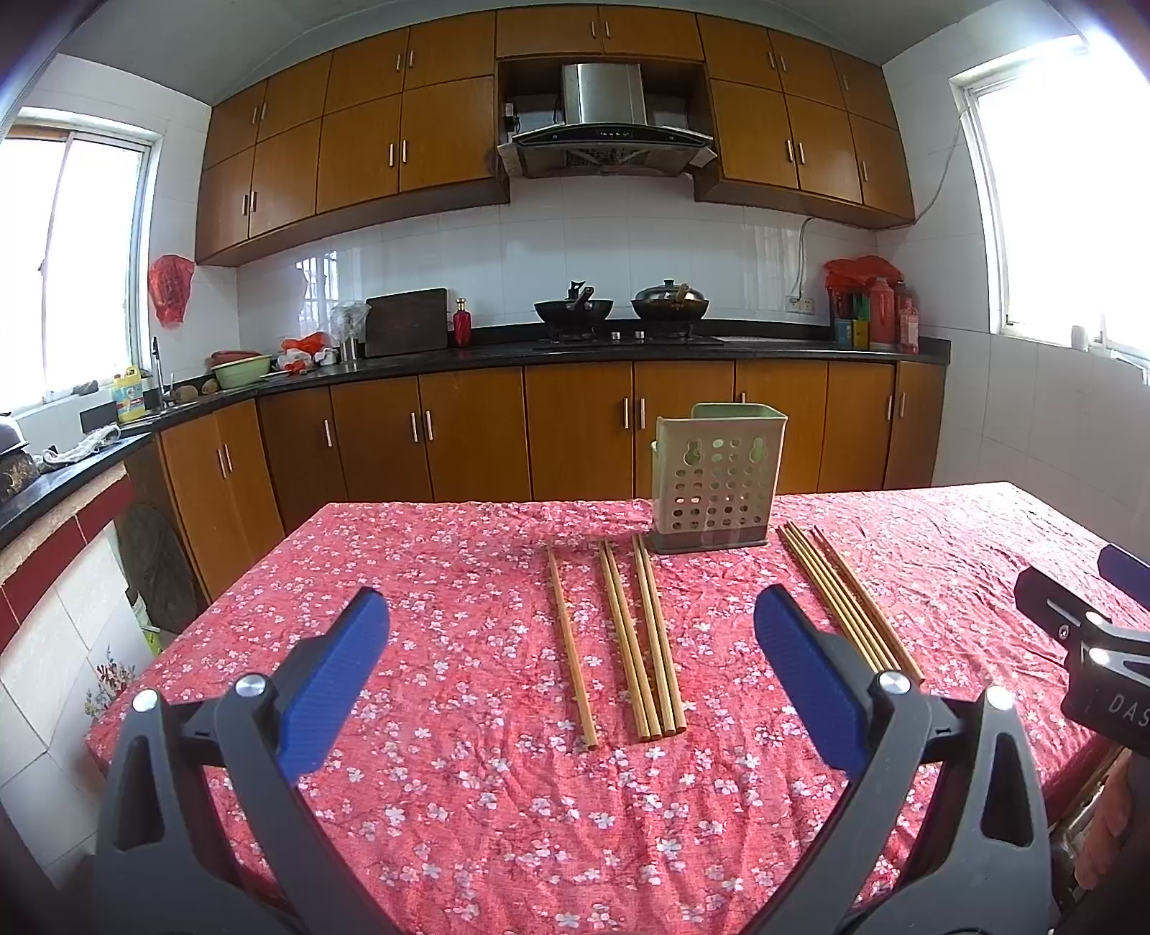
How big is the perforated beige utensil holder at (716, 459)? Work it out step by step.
True span ≈ 15.3 cm
Edge pixels: (714, 549), (720, 403)
Span in pixels = √((720 − 714)² + (549 − 403)²) = 146 px
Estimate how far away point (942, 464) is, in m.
1.552
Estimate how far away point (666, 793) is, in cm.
18.7
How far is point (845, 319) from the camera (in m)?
1.781
